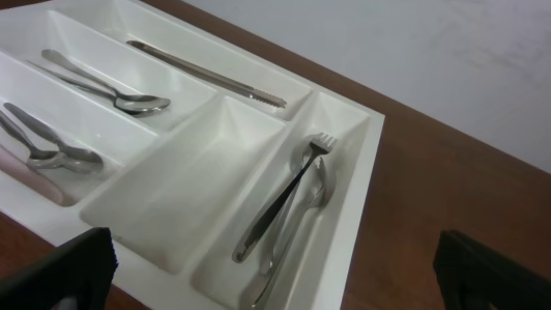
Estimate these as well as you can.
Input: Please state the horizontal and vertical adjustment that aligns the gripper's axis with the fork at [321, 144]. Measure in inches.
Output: 2.2 in to the right, then 4.5 in down
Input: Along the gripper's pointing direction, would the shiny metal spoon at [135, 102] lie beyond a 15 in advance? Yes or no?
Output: No
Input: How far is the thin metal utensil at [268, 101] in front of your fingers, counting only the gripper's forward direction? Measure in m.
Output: About 0.357 m
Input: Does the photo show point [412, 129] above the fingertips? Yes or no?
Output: Yes
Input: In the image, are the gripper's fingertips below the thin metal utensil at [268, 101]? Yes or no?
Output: Yes
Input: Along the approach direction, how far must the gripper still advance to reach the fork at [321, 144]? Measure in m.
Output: About 0.273 m
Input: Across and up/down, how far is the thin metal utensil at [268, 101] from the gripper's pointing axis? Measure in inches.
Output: 0.2 in to the left, then 3.7 in down
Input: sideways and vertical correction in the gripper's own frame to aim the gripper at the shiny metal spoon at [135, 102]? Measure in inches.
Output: 5.9 in to the left, then 2.4 in down
